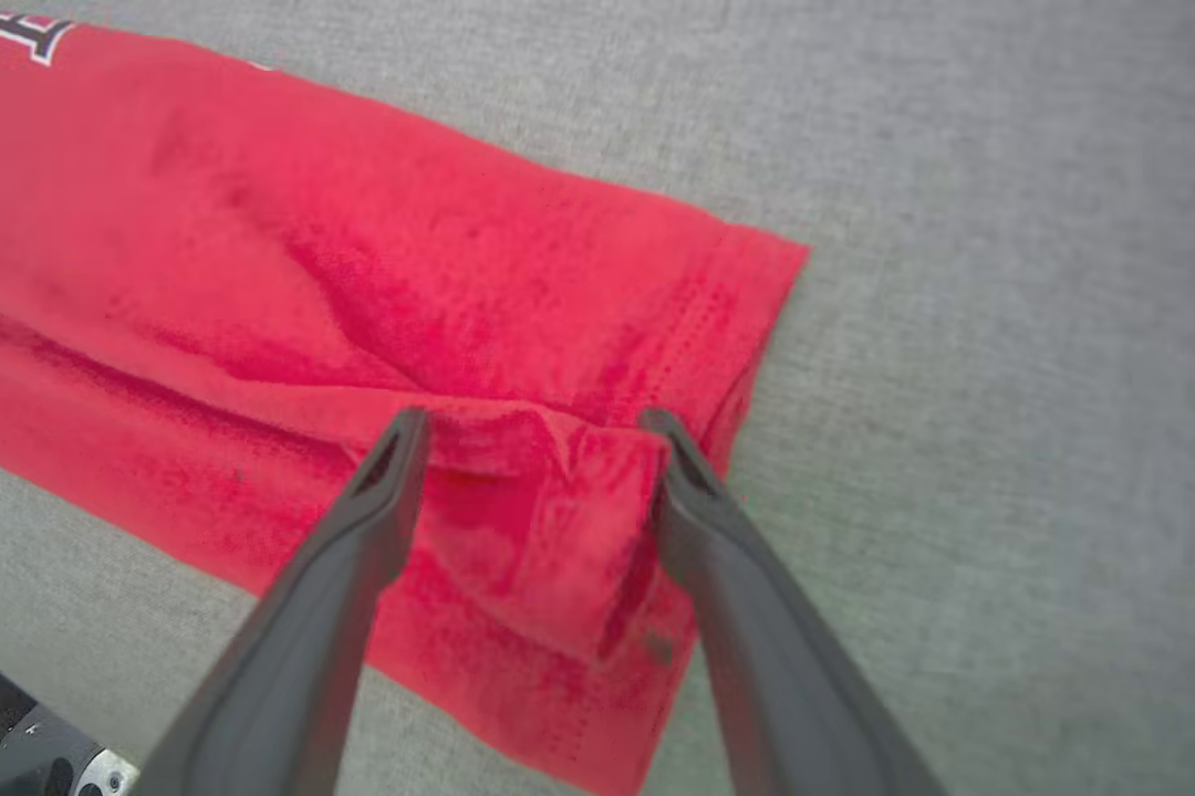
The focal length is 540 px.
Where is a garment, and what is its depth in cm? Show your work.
Location: (375, 242)
Endpoints: (180, 560), (334, 89)
Apparent size = sqrt((334 - 180)^2 + (560 - 89)^2) = 496 px
True size ≈ 13.8 cm
Distance = focal length * true size / apparent size = 540 * 13.8 / 496 = 15.0 cm
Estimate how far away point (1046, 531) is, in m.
0.109
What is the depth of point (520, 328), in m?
0.131
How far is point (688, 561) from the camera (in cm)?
8.2
